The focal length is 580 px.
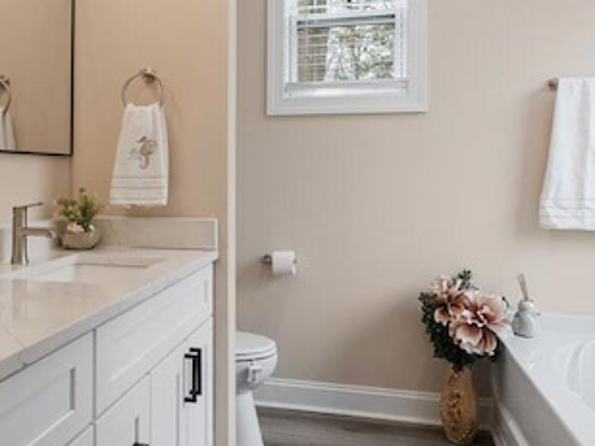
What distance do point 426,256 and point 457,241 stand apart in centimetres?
15

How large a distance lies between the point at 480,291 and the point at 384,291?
406 millimetres

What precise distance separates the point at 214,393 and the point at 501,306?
4.25 ft

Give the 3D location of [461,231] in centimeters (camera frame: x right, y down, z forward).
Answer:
(71, 2, 278)

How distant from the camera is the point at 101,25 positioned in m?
1.91

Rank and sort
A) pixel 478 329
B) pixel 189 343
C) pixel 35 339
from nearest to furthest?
pixel 35 339, pixel 189 343, pixel 478 329

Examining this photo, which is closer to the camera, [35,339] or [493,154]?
[35,339]

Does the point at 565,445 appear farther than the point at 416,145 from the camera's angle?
No

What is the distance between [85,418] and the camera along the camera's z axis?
1.04m

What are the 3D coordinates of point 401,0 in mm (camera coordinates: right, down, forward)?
(478, -1048, 2737)

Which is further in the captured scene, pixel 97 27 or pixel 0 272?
pixel 97 27

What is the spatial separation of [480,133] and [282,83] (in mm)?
921

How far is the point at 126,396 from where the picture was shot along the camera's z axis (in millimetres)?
1236

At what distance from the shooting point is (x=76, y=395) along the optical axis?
100 centimetres

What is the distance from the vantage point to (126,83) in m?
1.91

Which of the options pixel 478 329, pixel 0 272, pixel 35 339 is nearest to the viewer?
pixel 35 339

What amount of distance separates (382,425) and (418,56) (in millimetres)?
1671

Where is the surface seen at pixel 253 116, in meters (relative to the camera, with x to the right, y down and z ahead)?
(-0.22, -0.53, 2.84)

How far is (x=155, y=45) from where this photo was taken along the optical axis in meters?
1.89

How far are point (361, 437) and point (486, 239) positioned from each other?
1.02m

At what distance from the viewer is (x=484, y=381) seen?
9.33 ft

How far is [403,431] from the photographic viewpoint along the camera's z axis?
276 centimetres

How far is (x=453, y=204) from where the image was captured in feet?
9.10
